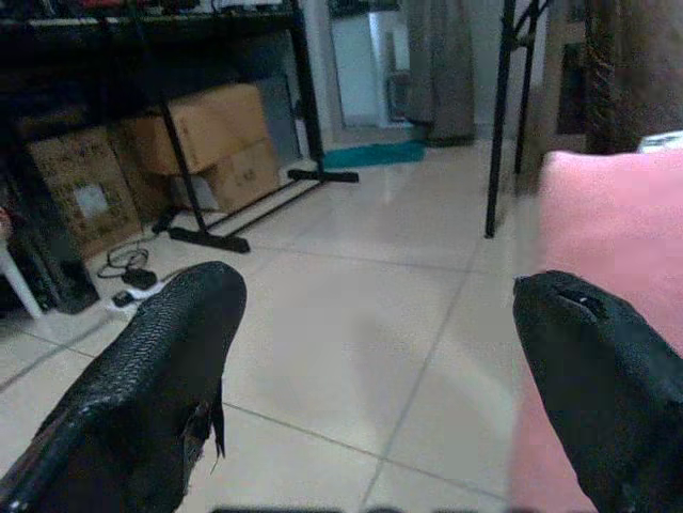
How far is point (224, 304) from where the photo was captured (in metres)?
0.08

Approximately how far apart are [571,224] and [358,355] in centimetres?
61.5

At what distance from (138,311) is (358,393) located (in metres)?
0.76

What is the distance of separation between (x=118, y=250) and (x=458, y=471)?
128.0 centimetres

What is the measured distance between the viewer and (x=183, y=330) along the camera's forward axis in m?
0.07

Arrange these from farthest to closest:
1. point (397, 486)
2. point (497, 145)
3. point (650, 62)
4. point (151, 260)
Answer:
point (151, 260), point (497, 145), point (397, 486), point (650, 62)

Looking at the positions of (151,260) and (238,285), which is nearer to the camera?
(238,285)

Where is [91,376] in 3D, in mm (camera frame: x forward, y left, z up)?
(64, 38, -18)

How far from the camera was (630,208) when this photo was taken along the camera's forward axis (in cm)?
29.1

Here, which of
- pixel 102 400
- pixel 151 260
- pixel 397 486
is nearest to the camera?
pixel 102 400

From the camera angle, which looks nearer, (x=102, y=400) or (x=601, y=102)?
(x=102, y=400)

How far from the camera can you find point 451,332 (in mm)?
887

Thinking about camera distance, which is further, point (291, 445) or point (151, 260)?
point (151, 260)

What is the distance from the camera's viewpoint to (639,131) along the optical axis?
49.2 centimetres

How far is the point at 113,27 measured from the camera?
1.16 metres

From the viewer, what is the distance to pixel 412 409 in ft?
2.44

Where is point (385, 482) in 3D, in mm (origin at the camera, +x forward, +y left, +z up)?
(640, -53, -334)

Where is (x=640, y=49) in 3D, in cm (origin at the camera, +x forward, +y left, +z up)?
(46.8, -30.8, 21.6)

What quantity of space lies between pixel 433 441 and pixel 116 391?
70.4cm

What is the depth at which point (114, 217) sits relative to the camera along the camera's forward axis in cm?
149.5

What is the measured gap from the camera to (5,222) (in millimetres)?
1012

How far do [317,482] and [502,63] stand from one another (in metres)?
0.94

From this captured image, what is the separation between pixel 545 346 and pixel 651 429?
0.084 feet
